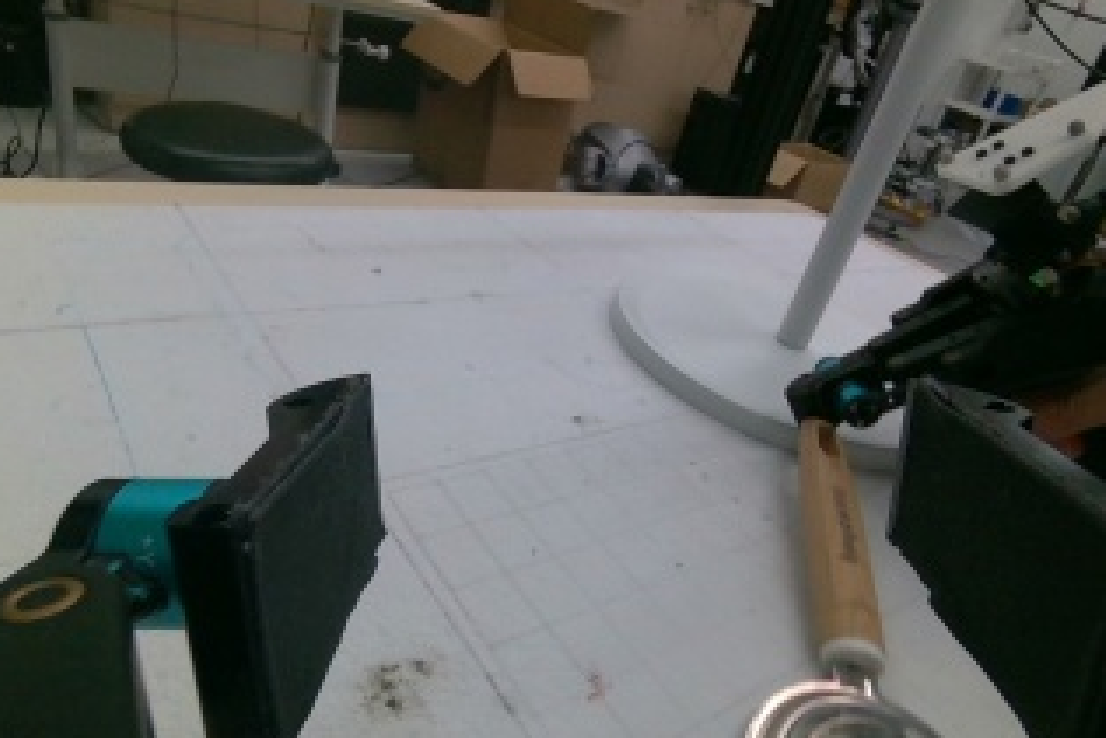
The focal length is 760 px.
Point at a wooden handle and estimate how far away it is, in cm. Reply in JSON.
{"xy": [845, 589], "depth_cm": 24.8}
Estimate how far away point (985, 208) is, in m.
0.30
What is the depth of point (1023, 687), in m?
0.08
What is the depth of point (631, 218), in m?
0.61
